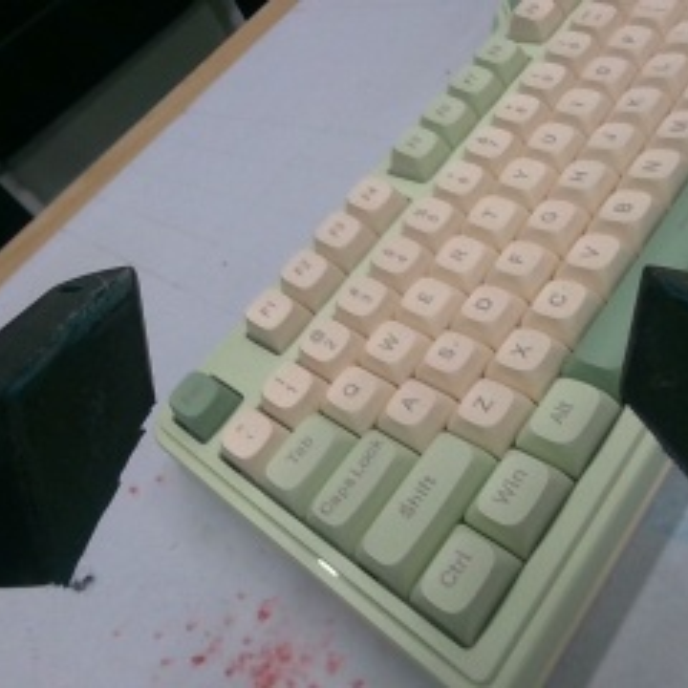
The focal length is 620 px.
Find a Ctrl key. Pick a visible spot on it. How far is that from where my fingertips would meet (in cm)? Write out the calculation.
Where the fingertips would meet: pixel (383, 317), depth ≈ 10.8 cm
Ctrl key: pixel (468, 580), depth ≈ 14.0 cm
Forward = object depth - fingertip depth = 14.0 - 10.8 = 3.2 cm
Right of the fingertips ≈ 2.1 cm
Down from the fingertips ≈ 5.8 cm
Distance = sqrt(forward^2 + right^2 + down^2) = sqrt(3.2^2 + 2.1^2 + 5.8^2) = 6.9 cm
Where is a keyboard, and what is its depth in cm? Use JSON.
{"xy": [399, 419], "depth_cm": 17.1}
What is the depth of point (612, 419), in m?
0.16
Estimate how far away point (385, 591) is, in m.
0.15
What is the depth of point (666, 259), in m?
0.17
